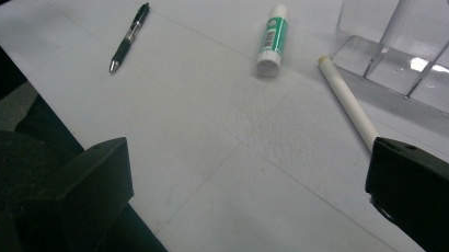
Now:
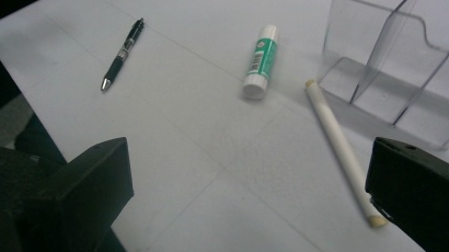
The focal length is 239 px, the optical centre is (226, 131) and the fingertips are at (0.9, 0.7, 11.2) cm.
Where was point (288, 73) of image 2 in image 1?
[299, 52]
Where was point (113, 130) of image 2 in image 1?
[124, 110]
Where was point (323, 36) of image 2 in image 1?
[337, 16]
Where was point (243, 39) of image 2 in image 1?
[252, 21]
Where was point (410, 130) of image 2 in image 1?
[424, 101]
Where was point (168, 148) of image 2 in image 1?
[182, 125]
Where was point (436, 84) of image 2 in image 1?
[447, 58]
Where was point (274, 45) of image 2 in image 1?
[285, 24]
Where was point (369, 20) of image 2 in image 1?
out of view
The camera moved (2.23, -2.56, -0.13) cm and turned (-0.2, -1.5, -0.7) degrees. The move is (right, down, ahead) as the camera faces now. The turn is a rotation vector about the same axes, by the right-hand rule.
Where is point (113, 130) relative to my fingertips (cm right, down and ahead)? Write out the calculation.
Same point in image 1: (124, 110)
Lens distortion: small
Without the rotation = (124, 110) rotated by (0.2, 1.5, 0.7) degrees = (132, 108)
Disparity in y = 108 - 130 = -22 px
Pixels from centre = 108 - 131 = -23 px
Depth = (focal length · move down - pixels from centre · move ahead) / disparity = (239 · (-2.56) - (-23) · (-0.13)) / (-22) = (-611.84 - 2.99) / (-22) = -614.83 / (-22) = 27.9 cm
Right of the camera = (x - centre x) · depth / focal length = (113 - 226) · 27.9 / 239 = -13.2 cm
Down from the camera = (y - centre y) · depth / focal length = (130 - 131) · 27.9 / 239 = -0.1 cm
From the fingertips = (right, down, depth) - fingertips = (-13.2, -0.1, 27.9) - (0.9, 0.7, 11.2) = (-14.1, -0.8, 16.7) cm
Would closing now pinch that exact spot? no
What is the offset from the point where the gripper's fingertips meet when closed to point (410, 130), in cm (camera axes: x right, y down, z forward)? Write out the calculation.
Same point in image 1: (424, 101)
Lens distortion: small
Without the rotation = (424, 101) rotated by (0.2, 1.5, 0.7) degrees = (435, 102)
Disparity in y = 102 - 130 = -28 px
Pixels from centre = 102 - 131 = -29 px
Depth = (focal length · move down - pixels from centre · move ahead) / disparity = (239 · (-2.56) - (-29) · (-0.13)) / (-28) = (-611.84 - 3.77) / (-28) = -615.61 / (-28) = 22.0 cm
Right of the camera ≈ 17.1 cm
Down from the camera ≈ 0.0 cm
From the fingertips = (right, down, depth) - fingertips = (17.1, 0.0, 22.0) - (0.9, 0.7, 11.2) = (16.2, -0.7, 10.8) cm
Would closing now pinch that exact spot? no
